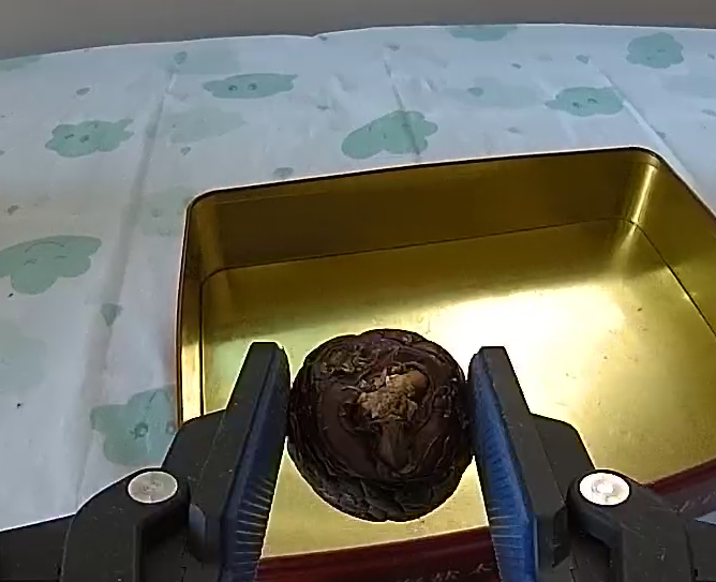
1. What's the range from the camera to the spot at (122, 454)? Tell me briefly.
The spot at (122, 454) has a depth from the camera of 25.5 cm.
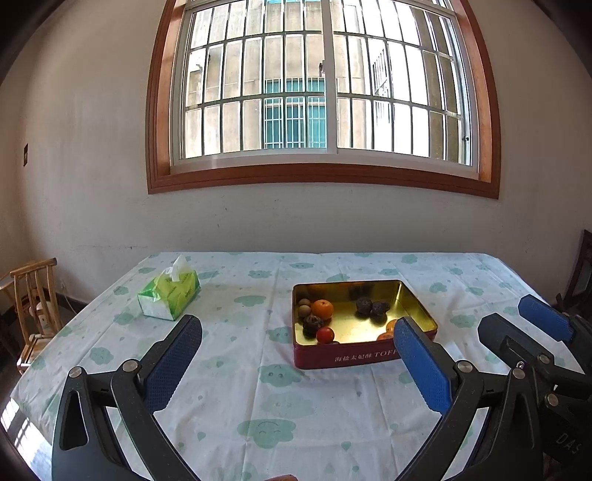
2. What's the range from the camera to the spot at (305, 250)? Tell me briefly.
The spot at (305, 250) has a depth from the camera of 86.8 cm.
